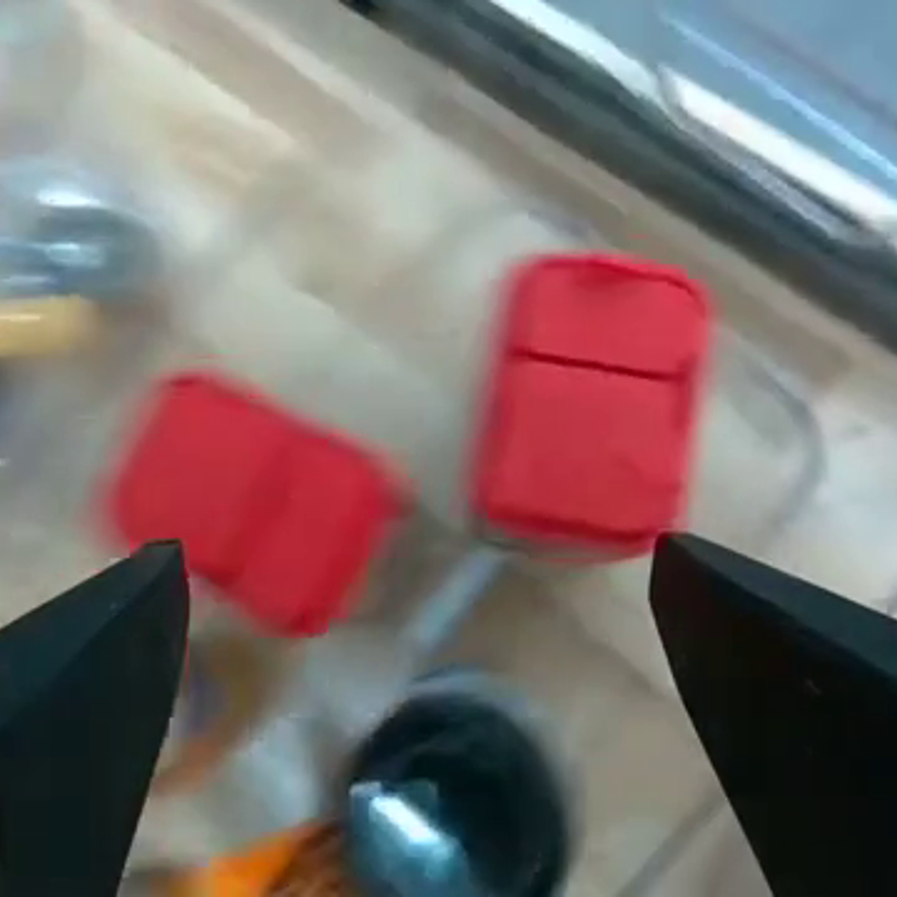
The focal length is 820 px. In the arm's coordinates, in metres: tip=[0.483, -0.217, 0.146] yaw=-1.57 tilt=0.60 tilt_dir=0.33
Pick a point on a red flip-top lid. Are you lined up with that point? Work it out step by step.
Red flip-top lid: at (245, 484)
Going straight down, the gripper lands at: (501, 596)
Offset right in the picture ≈ -0.052 m
Offset up in the picture ≈ 0.023 m
Picture right, in the arm's axes = (cos(yaw), sin(yaw)) = (cos(-1.57), sin(-1.57)) = (0.001, -1.000)
Picture up, in the arm's axes = (-sin(yaw), cos(yaw)) = (1.000, 0.001)
Move = offset right × picture right + offset up × picture up = -0.052 × (0.001, -1.000) + 0.023 × (1.000, 0.001) = (0.023, 0.052) m
Target = tip + move = (0.483, -0.217) + (0.023, 0.052) = (0.506, -0.165) m
Distance to move = √(0.023² + 0.052²) = 0.057 m
Lined up (within 0.02 m)? 0.057 ≥ 0.02, so no
